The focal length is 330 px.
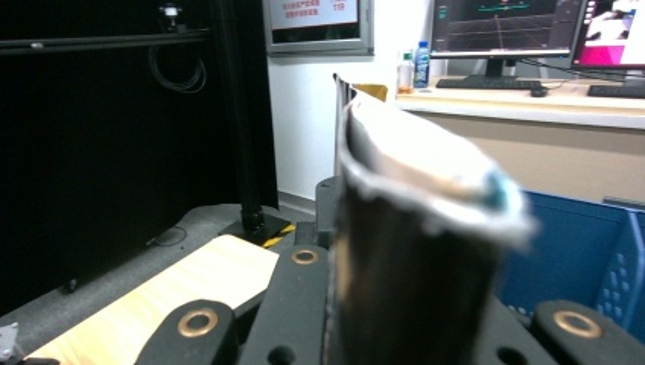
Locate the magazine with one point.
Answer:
[411, 228]

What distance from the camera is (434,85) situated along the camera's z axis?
5.197ft

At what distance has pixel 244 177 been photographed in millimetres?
1739

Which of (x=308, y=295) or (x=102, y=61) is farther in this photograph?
(x=102, y=61)

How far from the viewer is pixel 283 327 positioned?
2.26 inches

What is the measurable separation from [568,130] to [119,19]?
1.72 m

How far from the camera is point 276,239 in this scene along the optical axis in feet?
5.93

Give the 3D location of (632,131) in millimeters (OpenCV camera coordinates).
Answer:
(1022, -170, 1075)

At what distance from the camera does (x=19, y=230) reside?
116.6cm

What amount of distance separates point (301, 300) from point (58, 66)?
4.818 feet

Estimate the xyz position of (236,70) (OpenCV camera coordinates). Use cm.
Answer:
(-39.3, -52.7, 154.0)

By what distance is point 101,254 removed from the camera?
4.742 ft

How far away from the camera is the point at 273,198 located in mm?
1806

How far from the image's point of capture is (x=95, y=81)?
1240 millimetres

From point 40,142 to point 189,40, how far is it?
0.69 metres

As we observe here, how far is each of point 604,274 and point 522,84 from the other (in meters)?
1.39

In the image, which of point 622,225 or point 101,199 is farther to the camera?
point 101,199

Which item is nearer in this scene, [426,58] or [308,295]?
[308,295]
